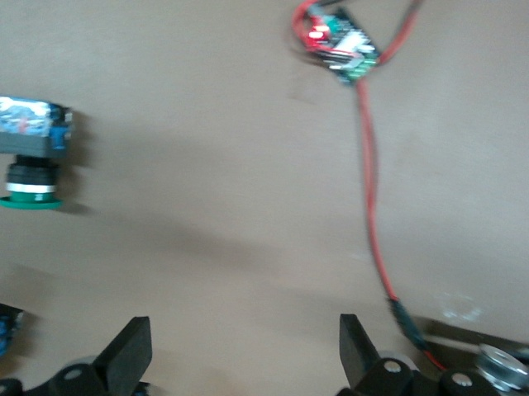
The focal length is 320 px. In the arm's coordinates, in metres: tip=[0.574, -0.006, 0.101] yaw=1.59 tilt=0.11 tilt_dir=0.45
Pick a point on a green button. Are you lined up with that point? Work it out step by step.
Green button: pixel (31, 157)
Where the gripper would land: (248, 250)
Error right in the picture: about -0.152 m
Error up in the picture: about 0.084 m
Picture right, in the arm's axes = (cos(yaw), sin(yaw)) = (cos(1.59), sin(1.59)) = (-0.019, 1.000)
Picture up, in the arm's axes = (-sin(yaw), cos(yaw)) = (-1.000, -0.019)
Move = error right * picture right + error up * picture up = -0.152 * (-0.019, 1.000) + 0.084 * (-1.000, -0.019) = (-0.081, -0.154) m
Goal = tip + move = (0.574, -0.006) + (-0.081, -0.154) = (0.493, -0.160) m
Length of the move = sqrt((-0.081)^2 + (-0.154)^2) = 0.174 m
Lined up (within 0.02 m)? 0.174 >= 0.02, so no
